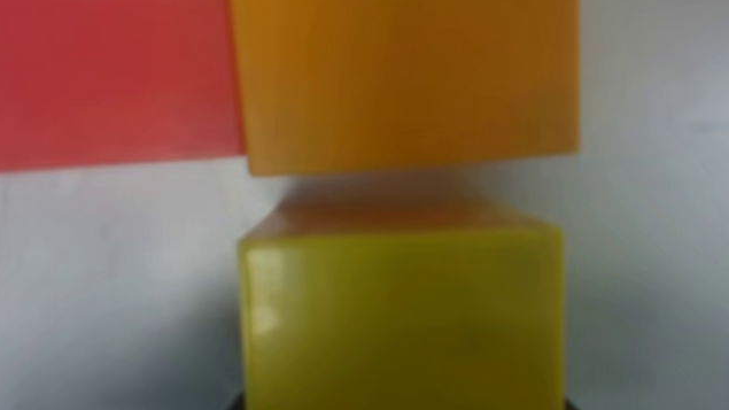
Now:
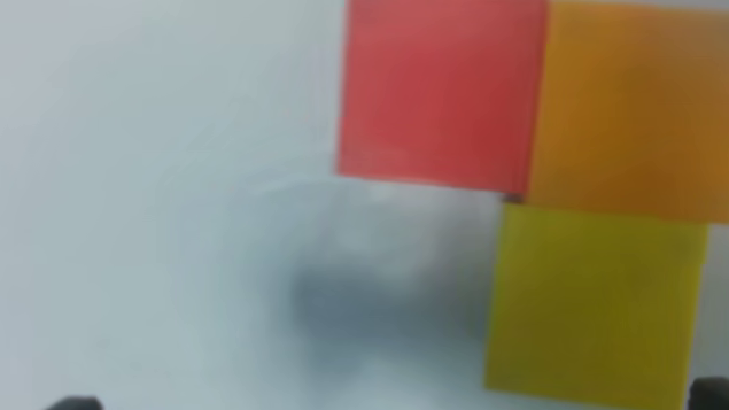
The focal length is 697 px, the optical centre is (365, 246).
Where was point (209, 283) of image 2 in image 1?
out of view
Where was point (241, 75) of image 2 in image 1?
out of view
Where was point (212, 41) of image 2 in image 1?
out of view
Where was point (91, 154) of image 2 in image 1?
out of view
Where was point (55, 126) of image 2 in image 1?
out of view
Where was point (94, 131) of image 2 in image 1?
out of view
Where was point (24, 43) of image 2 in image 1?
out of view
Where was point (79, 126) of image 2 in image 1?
out of view
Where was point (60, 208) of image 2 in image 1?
out of view
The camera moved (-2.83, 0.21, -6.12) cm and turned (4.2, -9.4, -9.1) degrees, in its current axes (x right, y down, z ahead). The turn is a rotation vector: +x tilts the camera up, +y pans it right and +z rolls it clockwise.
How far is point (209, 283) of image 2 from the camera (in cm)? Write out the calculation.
Match in image 1: out of view, so can't triangulate
Estimated depth ≈ 20.1 cm
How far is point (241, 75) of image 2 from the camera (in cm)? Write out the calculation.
Match in image 1: out of view, so can't triangulate
Estimated depth ≈ 19.5 cm
